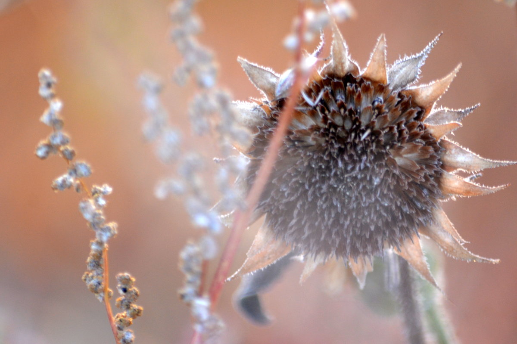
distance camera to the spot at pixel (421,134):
10 centimeters
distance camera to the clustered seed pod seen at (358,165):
9 centimeters
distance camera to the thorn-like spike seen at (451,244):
10 centimeters
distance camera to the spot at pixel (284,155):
10 centimeters
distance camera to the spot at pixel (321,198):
10 centimeters
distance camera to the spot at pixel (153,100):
6 centimeters
